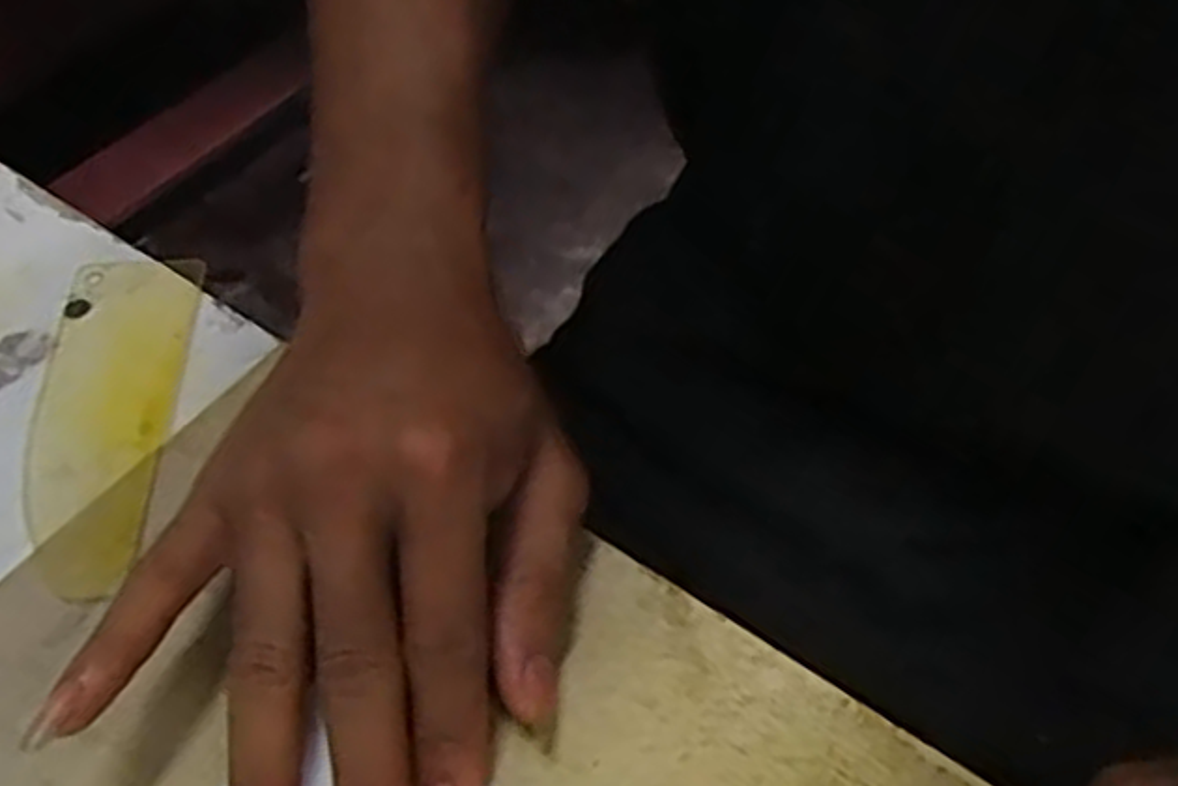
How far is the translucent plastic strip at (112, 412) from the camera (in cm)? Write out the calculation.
Opposite edges: (150, 259), (56, 596)
Actual size ≈ 10.5 cm
Size in the image = √((150 − 56)² + (596 − 259)²) = 350 px
Focal length ≈ 1140 px
Distance from the camera = focal length × actual size / size in the image = 1140 × 10.5 / 350 = 34.2 cm
